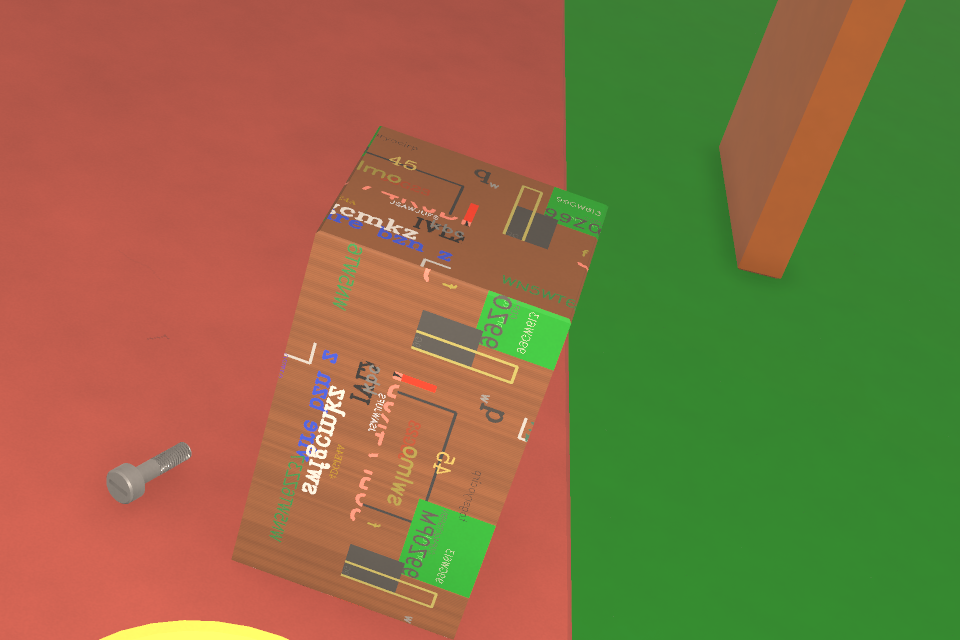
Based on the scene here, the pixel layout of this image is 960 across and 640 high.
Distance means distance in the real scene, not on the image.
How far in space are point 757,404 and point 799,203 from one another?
1.073ft

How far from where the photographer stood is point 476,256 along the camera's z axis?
1.542 feet

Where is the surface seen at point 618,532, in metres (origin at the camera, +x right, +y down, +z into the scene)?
(0.150, 0.230, 1.907)

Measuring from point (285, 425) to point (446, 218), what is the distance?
7.5 centimetres

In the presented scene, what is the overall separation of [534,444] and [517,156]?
0.642 feet

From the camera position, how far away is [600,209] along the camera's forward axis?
1.664ft

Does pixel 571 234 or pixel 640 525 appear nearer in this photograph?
pixel 571 234

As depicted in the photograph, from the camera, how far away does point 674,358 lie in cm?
220.3

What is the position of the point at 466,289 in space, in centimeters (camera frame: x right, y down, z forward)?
(-0.4, -0.8, 45.9)

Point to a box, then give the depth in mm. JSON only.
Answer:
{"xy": [414, 378], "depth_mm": 478}

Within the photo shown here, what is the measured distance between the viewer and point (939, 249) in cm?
262.2

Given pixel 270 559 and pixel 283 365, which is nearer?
pixel 283 365

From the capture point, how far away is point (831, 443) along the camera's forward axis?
2147 mm

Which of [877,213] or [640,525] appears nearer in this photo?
[640,525]

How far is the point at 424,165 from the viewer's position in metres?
0.501

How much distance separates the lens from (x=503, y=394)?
0.474 m

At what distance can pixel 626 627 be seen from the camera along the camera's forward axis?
70.51 inches

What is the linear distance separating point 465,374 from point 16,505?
148 millimetres
